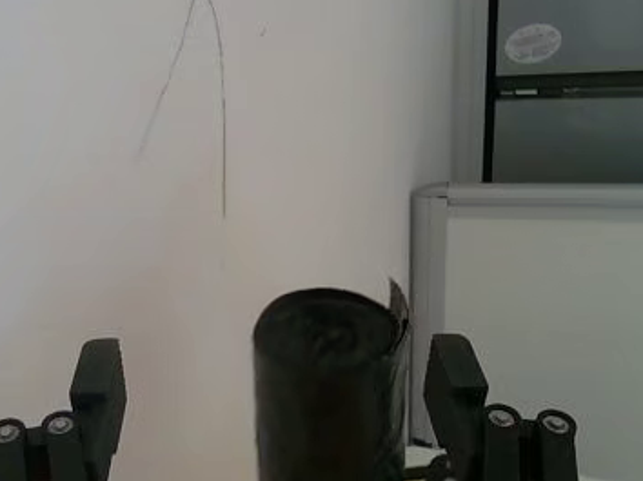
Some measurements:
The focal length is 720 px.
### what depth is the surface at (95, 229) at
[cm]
25.3

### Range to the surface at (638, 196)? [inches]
26.9

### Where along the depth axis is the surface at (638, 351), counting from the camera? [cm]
72.0

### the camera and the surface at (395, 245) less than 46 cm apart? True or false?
False

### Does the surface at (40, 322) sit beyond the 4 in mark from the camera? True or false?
True

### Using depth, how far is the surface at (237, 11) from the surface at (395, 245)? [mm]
427

